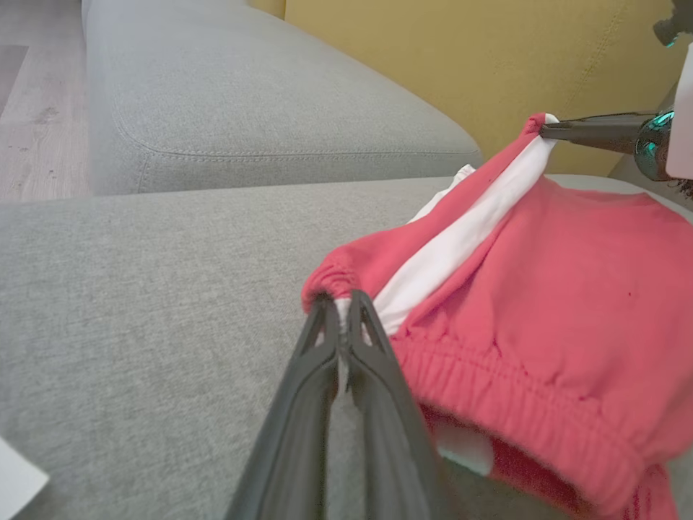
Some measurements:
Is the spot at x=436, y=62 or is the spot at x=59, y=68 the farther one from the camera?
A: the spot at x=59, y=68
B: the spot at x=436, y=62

A: the spot at x=59, y=68

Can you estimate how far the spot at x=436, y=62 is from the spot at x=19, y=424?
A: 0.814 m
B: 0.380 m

A: 0.814 m

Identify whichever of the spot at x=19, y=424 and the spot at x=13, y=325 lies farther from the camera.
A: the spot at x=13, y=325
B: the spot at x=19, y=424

A: the spot at x=13, y=325

